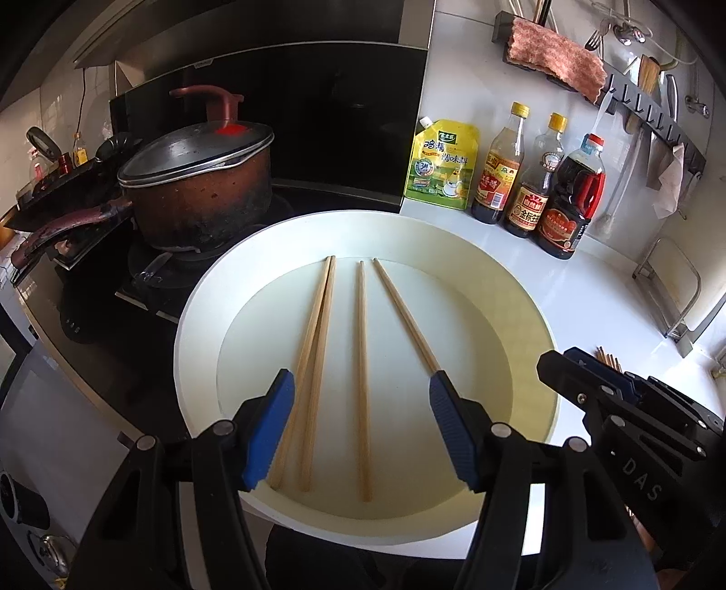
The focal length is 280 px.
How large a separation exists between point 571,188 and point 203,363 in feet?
1.94

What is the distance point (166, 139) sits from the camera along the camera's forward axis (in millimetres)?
210

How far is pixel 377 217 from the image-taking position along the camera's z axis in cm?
29.0

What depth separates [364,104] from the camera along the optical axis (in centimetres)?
38.1

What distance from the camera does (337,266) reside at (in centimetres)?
30.6

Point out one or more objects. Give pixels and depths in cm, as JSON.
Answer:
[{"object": "round white tray", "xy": [200, 318], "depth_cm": 18.9}]

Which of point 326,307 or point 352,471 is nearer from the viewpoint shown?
point 352,471

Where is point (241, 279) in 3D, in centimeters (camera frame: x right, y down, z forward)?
(-11.4, -2.4, 24.3)

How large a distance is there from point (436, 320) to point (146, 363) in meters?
0.30

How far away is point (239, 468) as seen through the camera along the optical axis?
0.205 ft

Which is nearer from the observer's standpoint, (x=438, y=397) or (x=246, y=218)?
(x=438, y=397)

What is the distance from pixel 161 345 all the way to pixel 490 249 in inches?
19.19

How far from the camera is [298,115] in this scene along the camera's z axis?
416 mm

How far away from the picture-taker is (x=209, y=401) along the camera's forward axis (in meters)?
0.17

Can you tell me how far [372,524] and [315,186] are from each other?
536mm

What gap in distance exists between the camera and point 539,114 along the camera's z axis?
359 millimetres

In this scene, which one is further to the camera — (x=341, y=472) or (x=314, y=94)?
(x=314, y=94)

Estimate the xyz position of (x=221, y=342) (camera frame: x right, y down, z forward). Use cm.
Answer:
(-12.4, 3.3, 22.2)
